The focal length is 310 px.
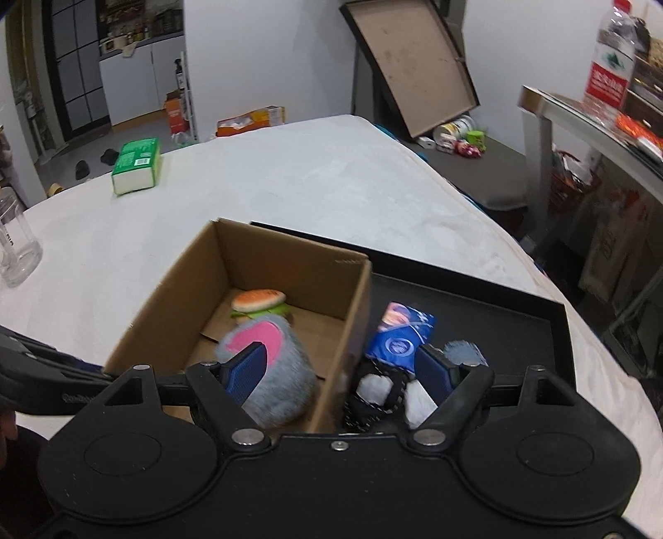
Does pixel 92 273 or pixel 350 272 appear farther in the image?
pixel 92 273

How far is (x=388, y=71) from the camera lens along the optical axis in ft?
1.98

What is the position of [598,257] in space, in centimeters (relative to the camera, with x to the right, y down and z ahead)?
(55.1, -3.4, 47.9)

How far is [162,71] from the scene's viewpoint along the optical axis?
171.2cm

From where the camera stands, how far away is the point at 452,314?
0.31 meters

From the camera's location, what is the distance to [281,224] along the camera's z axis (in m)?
0.40

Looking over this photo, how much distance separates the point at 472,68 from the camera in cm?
75.3

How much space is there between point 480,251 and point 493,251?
0.02 m

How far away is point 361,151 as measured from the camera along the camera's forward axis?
55.8 centimetres

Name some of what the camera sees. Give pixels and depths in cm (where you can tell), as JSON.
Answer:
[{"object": "clear jar", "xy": [15, 245]}, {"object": "framed board", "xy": [414, 66], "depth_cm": 63.9}, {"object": "black tray", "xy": [497, 299], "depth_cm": 30.9}, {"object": "grey-blue cloth", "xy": [462, 353], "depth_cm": 26.0}, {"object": "blue packet", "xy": [400, 334], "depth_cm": 26.5}, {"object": "bottle", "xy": [609, 62]}]

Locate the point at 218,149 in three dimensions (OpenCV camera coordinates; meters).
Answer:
(-0.251, -0.263, 0.577)

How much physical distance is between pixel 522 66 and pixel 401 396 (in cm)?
90.2

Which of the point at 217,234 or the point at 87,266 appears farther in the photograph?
the point at 87,266

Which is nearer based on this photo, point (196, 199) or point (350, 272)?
point (350, 272)

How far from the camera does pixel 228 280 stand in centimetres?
29.5

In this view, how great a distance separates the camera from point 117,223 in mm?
412

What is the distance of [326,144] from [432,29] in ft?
1.69

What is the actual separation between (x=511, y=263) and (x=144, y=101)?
2.68 meters
